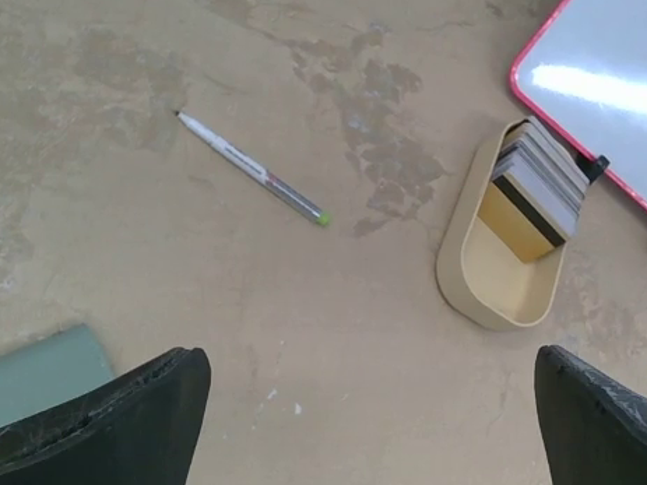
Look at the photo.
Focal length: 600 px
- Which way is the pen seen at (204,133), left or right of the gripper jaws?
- left
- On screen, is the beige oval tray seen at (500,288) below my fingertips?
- no
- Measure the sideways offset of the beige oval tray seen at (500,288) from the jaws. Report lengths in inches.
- right by 3.8 in
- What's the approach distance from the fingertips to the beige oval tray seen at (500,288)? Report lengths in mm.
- 262 mm
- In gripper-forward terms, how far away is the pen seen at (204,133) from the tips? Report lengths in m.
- 0.269 m
